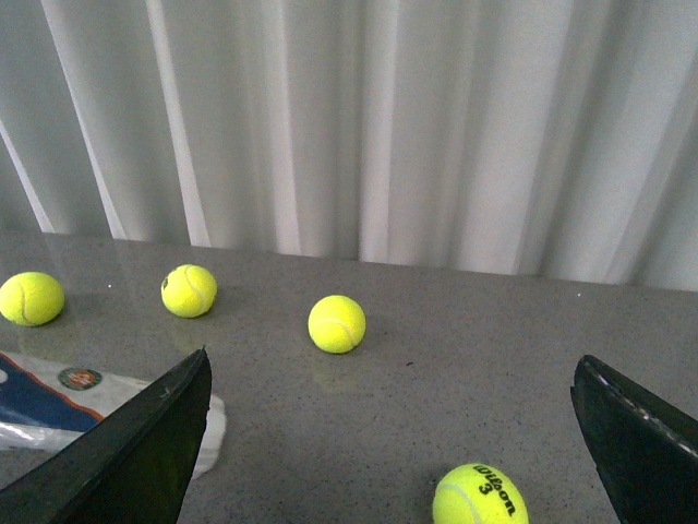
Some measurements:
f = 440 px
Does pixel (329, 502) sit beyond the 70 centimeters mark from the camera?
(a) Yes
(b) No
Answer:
(b) No
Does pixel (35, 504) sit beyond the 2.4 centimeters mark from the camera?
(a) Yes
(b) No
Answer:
(a) Yes
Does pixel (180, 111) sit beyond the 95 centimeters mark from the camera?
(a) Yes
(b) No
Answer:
(b) No
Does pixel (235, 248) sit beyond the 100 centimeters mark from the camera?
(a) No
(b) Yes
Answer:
(a) No
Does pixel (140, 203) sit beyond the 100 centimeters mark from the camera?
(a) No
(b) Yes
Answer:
(a) No
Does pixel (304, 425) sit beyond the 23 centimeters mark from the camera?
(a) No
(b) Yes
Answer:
(b) Yes
